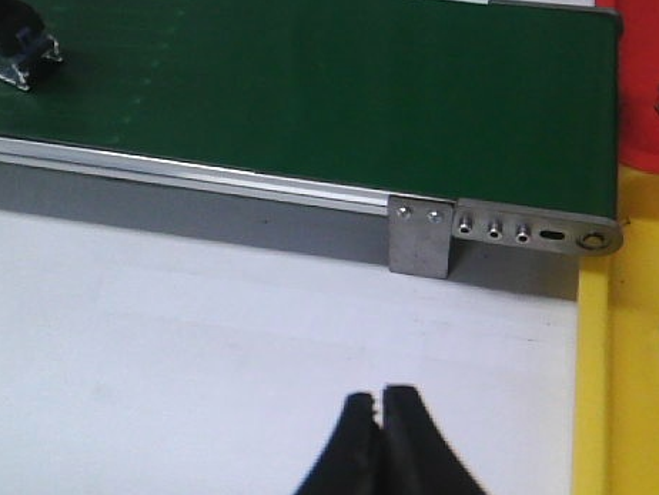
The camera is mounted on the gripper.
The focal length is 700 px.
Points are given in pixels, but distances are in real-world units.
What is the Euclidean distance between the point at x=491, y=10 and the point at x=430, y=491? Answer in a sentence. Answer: I get 38.2 cm.
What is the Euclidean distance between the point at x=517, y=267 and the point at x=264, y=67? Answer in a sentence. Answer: I get 18.2 cm.
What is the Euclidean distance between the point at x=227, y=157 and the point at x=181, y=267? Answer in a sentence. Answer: I get 8.3 cm.
